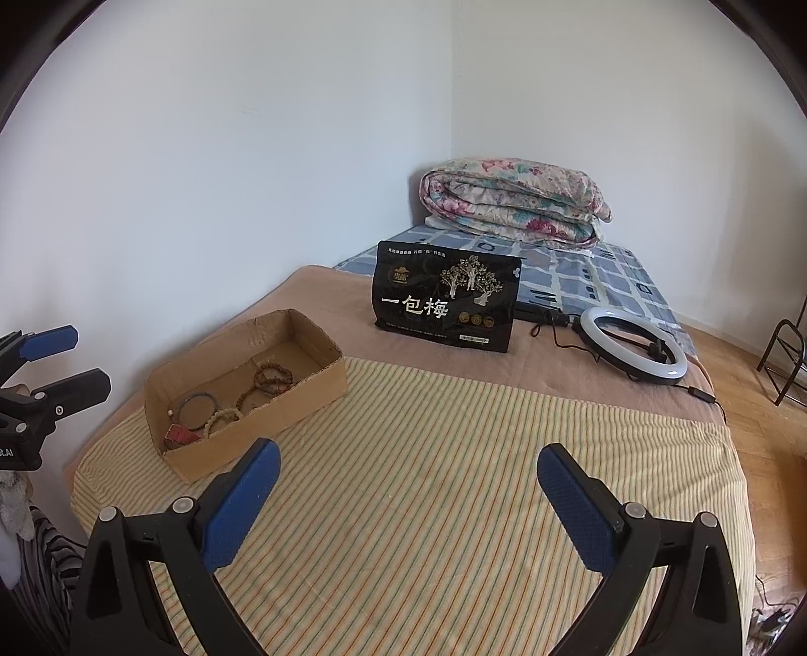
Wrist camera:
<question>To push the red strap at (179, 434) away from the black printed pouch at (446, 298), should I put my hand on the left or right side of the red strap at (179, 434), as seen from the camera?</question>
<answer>right</answer>
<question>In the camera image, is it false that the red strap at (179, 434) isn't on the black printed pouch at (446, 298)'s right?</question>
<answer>no</answer>
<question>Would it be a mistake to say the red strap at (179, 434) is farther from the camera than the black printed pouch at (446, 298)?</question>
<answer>yes</answer>
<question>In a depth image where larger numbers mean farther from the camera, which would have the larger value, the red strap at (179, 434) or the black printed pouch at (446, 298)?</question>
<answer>the black printed pouch</answer>
